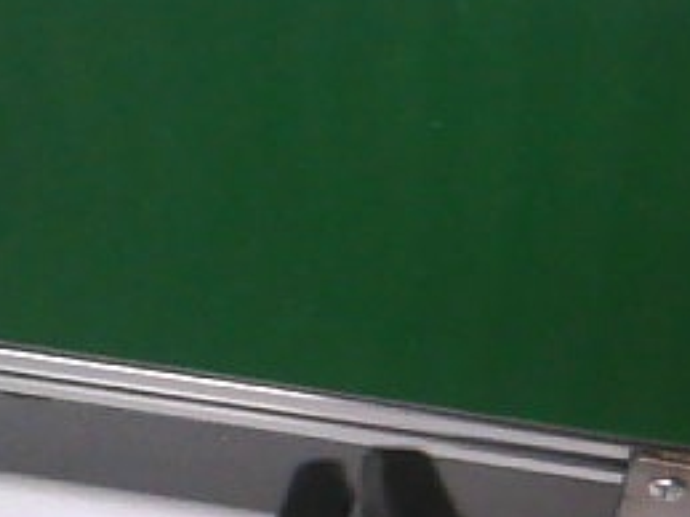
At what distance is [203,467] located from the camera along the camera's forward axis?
35.5 cm

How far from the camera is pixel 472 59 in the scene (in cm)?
33.9

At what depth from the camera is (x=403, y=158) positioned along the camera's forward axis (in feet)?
1.058

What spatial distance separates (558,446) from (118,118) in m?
0.138

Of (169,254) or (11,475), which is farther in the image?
(11,475)

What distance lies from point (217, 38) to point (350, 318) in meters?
0.094

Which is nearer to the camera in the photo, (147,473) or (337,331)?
(337,331)

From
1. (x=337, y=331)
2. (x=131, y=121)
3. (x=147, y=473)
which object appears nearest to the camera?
(x=337, y=331)

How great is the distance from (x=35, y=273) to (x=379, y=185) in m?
0.084

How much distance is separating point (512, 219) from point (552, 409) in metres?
0.050

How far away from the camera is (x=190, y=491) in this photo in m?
0.353

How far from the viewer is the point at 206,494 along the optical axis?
35.2 cm

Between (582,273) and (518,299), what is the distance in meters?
0.017

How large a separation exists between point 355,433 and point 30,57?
0.136 meters

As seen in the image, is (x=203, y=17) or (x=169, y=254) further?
(x=203, y=17)

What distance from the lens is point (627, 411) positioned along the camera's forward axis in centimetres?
28.3

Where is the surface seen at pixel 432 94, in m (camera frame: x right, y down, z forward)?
(0.022, -0.042, 0.333)

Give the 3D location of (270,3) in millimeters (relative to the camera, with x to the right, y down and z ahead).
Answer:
(-20, -69, 353)

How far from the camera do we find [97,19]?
0.352m

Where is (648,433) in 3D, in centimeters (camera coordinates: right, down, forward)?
(6.4, 3.7, 28.0)

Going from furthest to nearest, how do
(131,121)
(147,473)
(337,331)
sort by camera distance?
(147,473)
(131,121)
(337,331)

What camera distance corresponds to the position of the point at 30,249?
12.30 inches

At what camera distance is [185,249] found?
0.311 meters
